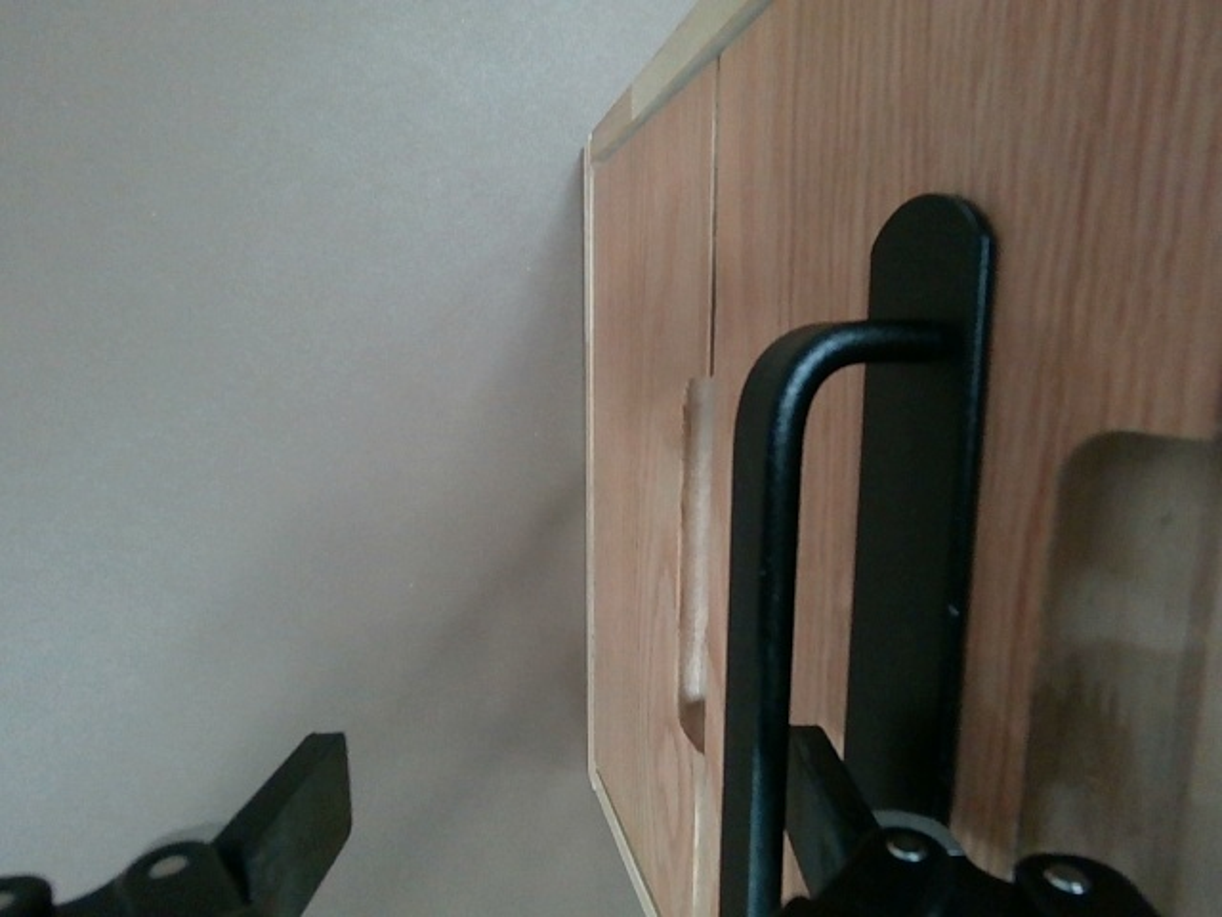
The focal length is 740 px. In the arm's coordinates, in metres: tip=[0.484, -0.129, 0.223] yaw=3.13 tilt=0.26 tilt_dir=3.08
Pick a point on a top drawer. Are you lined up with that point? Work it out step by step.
Top drawer: at (1089, 230)
Going straight down, the gripper lands at: (478, 503)
Gap right in the image ≈ 0.059 m
Gap up in the image ≈ 0.094 m
Image right, in the arm's axes = (cos(yaw), sin(yaw)) = (cos(3.13), sin(3.13)) = (-1.000, 0.012)
Image up, in the arm's axes = (-sin(yaw), cos(yaw)) = (-0.012, -1.000)
Move = gap right × image right + gap up × image up = 0.059 × (-1.000, 0.012) + 0.094 × (-0.012, -1.000) = (-0.060, -0.093) m
New position = tip + move = (0.484, -0.129) + (-0.060, -0.093) = (0.424, -0.222) m
Length of the move = √((-0.060)² + (-0.093)²) = 0.111 m
Lined up (within 0.02 m)? 0.111 ≥ 0.02, so no
